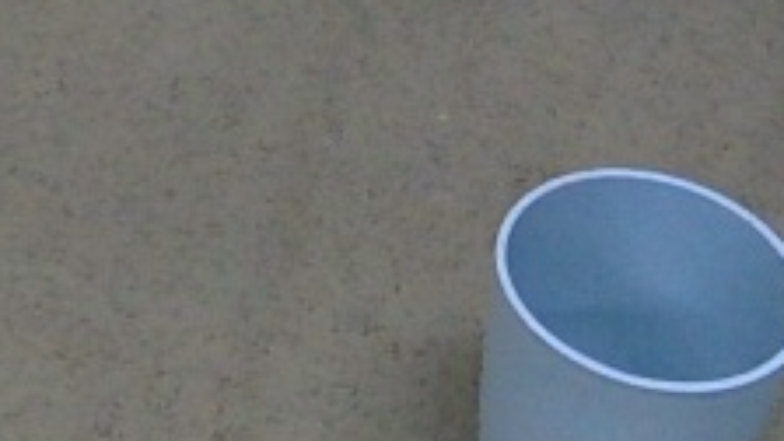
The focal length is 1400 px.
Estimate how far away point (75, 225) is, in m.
0.509
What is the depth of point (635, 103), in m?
0.599
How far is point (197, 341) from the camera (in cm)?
46.4
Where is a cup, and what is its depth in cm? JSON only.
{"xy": [652, 316], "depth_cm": 39.1}
